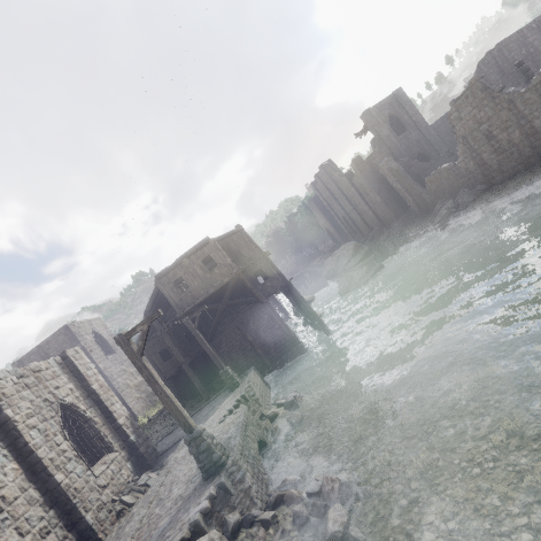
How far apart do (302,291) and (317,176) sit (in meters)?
19.8

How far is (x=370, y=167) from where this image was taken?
43.7 metres

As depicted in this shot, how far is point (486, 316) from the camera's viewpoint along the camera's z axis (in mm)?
12450

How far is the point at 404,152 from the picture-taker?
43576mm

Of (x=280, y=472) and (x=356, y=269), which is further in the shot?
(x=356, y=269)

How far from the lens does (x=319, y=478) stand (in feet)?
30.4

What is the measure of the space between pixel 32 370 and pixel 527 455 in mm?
16758

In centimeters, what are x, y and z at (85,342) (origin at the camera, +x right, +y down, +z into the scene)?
(-1656, 651, 3439)

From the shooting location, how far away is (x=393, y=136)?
4402 cm

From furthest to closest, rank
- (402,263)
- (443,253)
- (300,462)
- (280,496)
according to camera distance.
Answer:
(402,263), (443,253), (300,462), (280,496)

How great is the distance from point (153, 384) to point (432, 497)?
775cm

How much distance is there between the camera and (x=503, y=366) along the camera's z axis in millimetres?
9271

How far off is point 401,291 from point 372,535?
1814 cm

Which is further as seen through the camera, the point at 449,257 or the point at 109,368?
the point at 109,368

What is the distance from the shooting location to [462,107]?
25788 mm

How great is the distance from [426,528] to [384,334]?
12.0 meters

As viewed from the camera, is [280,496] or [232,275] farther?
[232,275]

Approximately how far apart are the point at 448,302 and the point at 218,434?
11296mm

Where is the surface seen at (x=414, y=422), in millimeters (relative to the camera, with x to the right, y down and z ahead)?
(3886, 4065, 9667)

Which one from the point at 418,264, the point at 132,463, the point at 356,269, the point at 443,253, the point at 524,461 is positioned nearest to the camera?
the point at 524,461

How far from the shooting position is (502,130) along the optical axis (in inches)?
950

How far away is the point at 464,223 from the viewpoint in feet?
87.3

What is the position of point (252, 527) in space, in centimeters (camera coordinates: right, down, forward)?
(-41, 614, 887)
